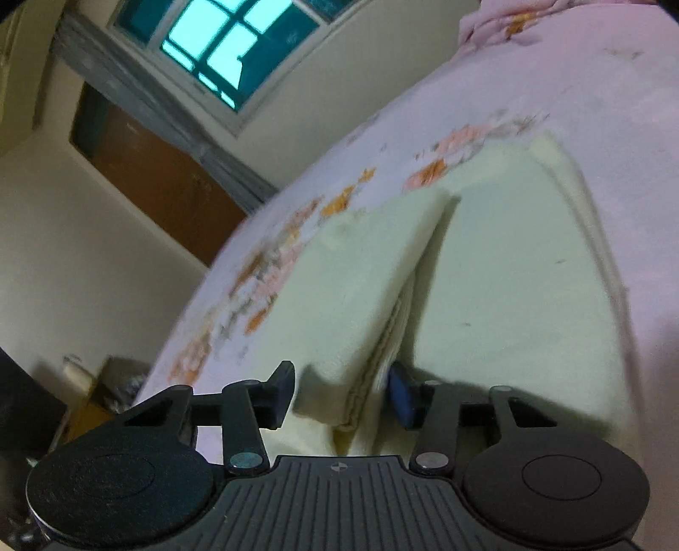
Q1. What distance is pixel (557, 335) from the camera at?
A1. Roughly 9.0 centimeters.

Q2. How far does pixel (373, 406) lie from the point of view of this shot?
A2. I'd estimate 12.0 centimeters.

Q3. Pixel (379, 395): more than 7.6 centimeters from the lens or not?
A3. Yes.

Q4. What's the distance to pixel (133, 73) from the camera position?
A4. 126.0 centimeters or so.

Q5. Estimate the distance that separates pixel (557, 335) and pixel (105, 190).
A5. Roughly 297.1 centimeters.

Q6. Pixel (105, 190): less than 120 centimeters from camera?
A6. No.

